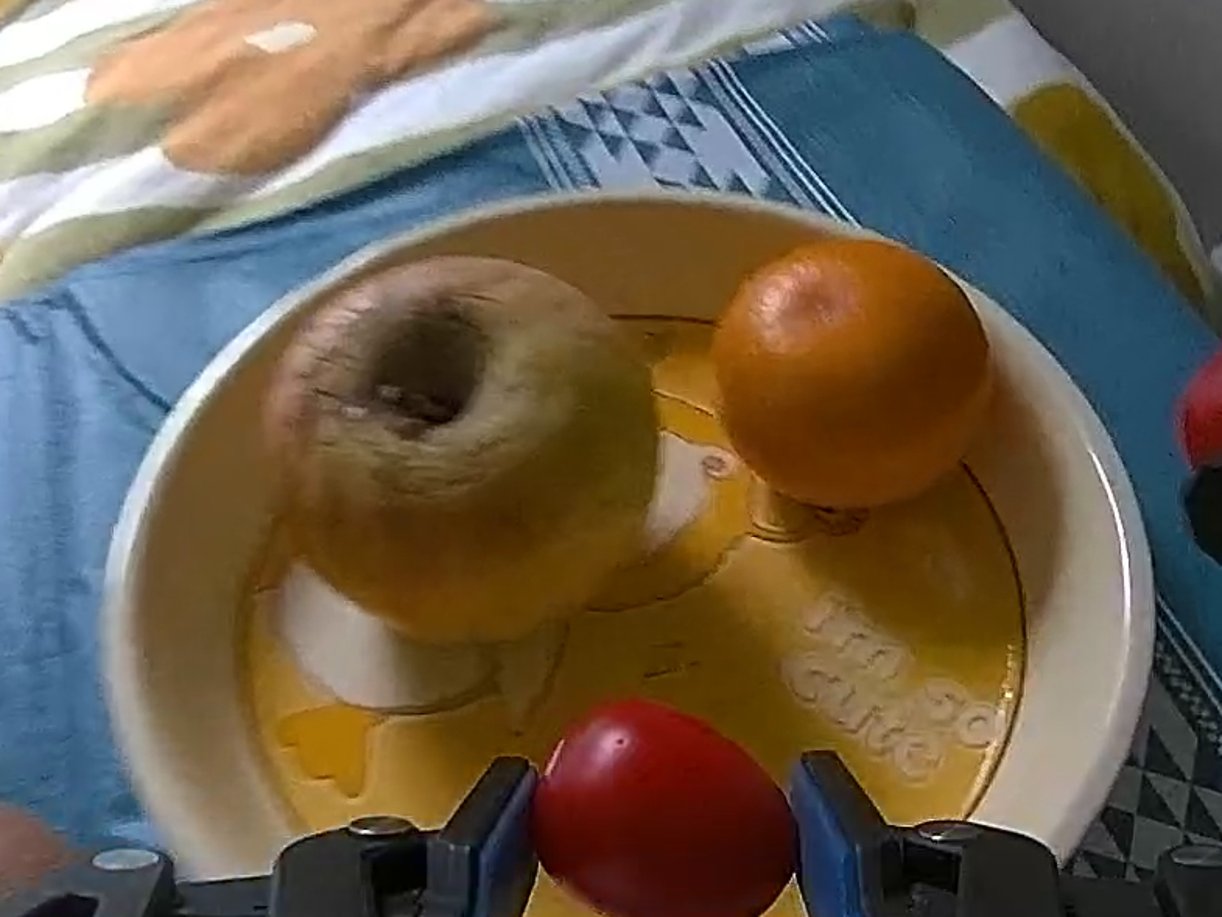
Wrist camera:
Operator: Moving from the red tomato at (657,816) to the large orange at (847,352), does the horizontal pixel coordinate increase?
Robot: Yes
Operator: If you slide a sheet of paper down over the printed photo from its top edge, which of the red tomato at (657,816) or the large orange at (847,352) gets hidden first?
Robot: The large orange
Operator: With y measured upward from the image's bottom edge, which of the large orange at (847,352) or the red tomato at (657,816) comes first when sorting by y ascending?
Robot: The red tomato
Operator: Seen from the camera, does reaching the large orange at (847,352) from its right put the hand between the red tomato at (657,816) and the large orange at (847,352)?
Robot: No
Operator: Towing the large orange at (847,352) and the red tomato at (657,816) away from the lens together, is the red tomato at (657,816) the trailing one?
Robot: Yes
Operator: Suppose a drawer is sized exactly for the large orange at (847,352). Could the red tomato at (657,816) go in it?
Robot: Yes
